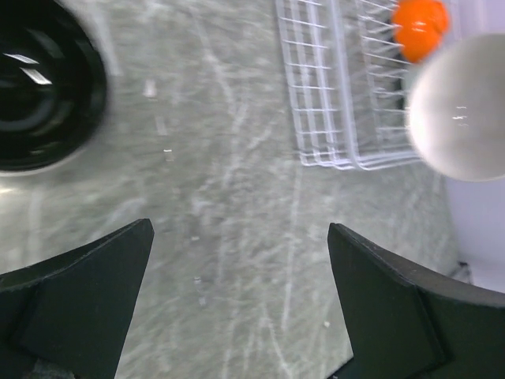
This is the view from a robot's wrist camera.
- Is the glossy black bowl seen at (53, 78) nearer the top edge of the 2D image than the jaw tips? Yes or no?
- Yes.
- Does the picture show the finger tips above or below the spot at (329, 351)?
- In the picture, the finger tips are above the spot at (329, 351).
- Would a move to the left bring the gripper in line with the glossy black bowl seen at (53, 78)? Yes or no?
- yes
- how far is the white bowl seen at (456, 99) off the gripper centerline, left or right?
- Centering the tool tip on the white bowl seen at (456, 99) calls for a sideways translation of 19.1 centimetres to the right.
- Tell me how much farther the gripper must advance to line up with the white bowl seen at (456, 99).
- Depth-wise, along the approach, the white bowl seen at (456, 99) lies in front of the fingers by 16.4 centimetres.
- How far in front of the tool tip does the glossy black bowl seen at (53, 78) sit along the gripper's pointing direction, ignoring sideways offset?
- In the gripper's forward direction, the gap from the tips to the glossy black bowl seen at (53, 78) measures 11.2 centimetres.
